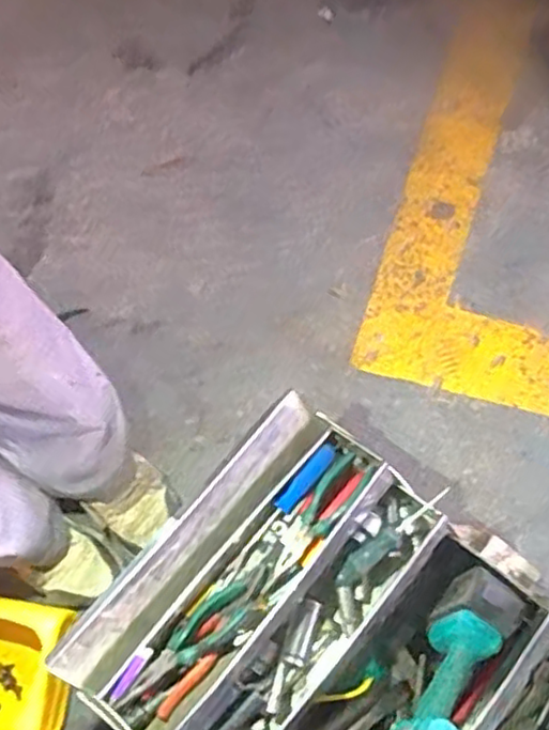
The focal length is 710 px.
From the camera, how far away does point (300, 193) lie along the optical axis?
4.047 feet

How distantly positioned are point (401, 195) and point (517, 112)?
0.247 meters

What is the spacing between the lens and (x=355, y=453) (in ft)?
2.855

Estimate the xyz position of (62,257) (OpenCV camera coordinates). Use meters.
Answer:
(-0.342, -0.167, 1.215)

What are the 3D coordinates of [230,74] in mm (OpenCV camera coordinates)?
(-74, -500, 1349)

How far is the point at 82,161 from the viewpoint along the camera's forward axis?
4.303 ft

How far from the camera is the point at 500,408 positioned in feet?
3.362

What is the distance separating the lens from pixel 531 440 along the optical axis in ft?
3.284

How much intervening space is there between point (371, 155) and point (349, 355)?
1.233 feet

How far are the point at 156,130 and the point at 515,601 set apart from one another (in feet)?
3.213

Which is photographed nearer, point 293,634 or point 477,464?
point 293,634

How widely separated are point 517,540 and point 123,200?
0.838 meters

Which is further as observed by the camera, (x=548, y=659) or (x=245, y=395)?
(x=245, y=395)

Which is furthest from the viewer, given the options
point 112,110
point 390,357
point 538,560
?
point 112,110

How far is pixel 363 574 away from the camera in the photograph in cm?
82.0

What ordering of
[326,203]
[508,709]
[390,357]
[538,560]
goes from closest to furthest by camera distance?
[508,709]
[538,560]
[390,357]
[326,203]

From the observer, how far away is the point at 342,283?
45.13 inches

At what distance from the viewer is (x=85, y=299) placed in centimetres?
117.8

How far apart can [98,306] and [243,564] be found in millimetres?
532

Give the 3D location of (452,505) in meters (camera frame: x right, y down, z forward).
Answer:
(0.251, 0.199, 0.975)

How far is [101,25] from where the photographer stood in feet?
4.736

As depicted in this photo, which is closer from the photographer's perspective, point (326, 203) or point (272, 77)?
point (326, 203)

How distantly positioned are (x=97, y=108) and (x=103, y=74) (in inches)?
2.83
